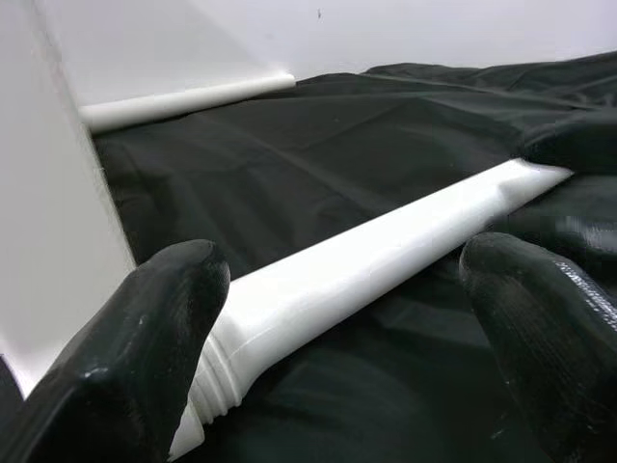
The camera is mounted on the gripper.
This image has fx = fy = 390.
Q1. Estimate depth: point <356, 254>.
A1. Approx. 175 mm.

Q2. What's the camera's distance to point <563, 393>?
A2. Approx. 64 mm.

Q3. How far off is point <172, 92> from whoever took this picture?
A3. Approx. 567 mm.

Q4. From point <402, 215>, how far is point <563, 393>?
A4. Approx. 136 mm.

Q5. Please determine how far apart point <227, 165> and point <172, 92> are.
A5. Approx. 270 mm.

Q6. Need depth of point <227, 165> from the camera.
A6. Approx. 371 mm.

